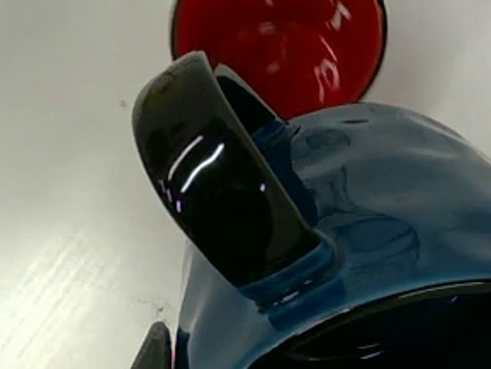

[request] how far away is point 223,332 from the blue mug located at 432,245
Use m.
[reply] 0.034 m
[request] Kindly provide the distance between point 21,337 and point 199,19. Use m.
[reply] 0.189 m
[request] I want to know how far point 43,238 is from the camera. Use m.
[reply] 0.352 m
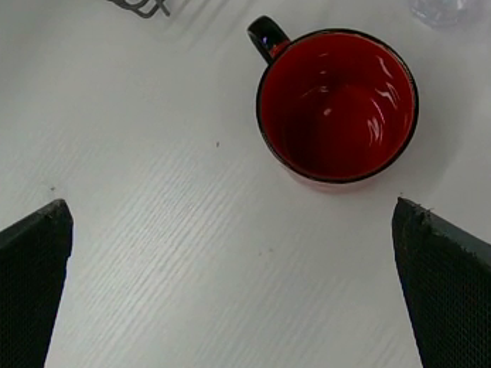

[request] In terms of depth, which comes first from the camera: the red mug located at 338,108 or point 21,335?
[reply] point 21,335
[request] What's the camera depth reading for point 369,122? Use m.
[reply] 0.377 m
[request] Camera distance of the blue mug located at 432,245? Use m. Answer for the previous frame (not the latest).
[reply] 0.096 m
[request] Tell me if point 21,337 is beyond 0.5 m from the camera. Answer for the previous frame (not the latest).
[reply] no
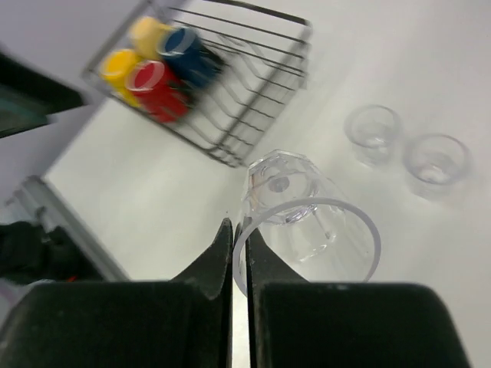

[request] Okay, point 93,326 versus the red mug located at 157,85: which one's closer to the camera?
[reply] point 93,326
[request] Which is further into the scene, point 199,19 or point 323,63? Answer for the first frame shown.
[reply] point 323,63
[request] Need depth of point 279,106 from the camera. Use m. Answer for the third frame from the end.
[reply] 0.349 m
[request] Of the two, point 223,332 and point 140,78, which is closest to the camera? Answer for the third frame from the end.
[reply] point 223,332
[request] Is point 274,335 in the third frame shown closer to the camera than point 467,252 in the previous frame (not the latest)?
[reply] yes
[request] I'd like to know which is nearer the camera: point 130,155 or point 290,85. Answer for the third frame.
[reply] point 290,85
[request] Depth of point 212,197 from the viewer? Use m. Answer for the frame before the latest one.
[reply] 0.392 m
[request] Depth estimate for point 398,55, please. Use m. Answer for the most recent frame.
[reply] 0.483 m
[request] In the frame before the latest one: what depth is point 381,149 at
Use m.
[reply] 0.366 m
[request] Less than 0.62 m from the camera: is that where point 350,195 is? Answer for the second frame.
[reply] yes
